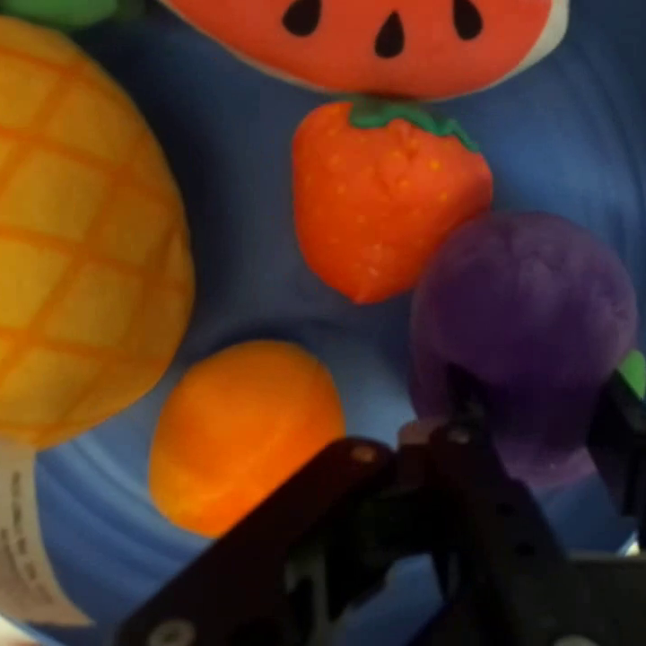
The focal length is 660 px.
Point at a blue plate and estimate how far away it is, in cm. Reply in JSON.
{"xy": [601, 135], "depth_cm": 21.3}
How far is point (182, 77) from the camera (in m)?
0.20
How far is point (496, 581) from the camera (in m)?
0.08
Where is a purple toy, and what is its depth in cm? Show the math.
Position in the image: (525, 315)
Opposite edges: (413, 308), (610, 373)
Apparent size = √((610 - 413)² + (373 - 308)²) = 207 px
True size ≈ 4.9 cm
Distance = focal length × true size / apparent size = 660 × 4.9 / 207 = 15.6 cm
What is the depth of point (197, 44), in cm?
19.4
